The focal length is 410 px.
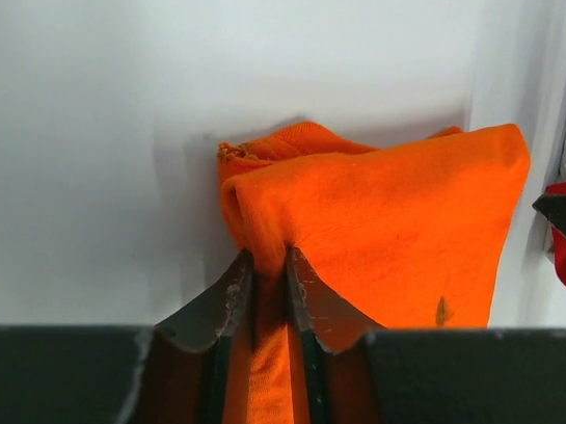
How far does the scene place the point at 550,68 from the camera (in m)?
0.344

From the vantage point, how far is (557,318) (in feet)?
1.813

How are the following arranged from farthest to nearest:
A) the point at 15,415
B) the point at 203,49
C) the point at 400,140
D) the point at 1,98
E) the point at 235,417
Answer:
the point at 400,140 > the point at 203,49 > the point at 1,98 > the point at 235,417 > the point at 15,415

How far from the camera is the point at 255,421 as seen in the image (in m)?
0.157

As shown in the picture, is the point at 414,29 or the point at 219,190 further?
the point at 414,29

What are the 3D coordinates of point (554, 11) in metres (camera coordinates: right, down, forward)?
(0.213, -0.157, 0.323)

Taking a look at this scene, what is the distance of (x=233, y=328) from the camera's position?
7.7 centimetres

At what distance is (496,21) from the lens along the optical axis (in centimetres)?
26.5

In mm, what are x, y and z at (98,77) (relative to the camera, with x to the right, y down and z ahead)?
(-53, -38, 113)

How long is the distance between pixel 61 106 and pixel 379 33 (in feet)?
0.474

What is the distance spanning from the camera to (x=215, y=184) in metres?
0.149

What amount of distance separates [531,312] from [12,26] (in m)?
0.529

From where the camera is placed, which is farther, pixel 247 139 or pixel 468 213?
pixel 468 213

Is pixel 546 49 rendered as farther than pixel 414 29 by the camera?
Yes

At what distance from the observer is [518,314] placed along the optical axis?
435 mm

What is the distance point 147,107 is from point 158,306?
2.68 inches

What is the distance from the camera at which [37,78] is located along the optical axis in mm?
103

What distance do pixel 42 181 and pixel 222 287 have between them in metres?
0.058

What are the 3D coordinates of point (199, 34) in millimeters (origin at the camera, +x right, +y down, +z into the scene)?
(-27, -58, 132)

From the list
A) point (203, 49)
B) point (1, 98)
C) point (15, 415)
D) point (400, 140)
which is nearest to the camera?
point (15, 415)

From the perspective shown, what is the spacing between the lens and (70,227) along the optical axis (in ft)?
0.382

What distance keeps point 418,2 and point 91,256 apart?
0.192 meters

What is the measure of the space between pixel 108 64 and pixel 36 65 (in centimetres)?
1.9
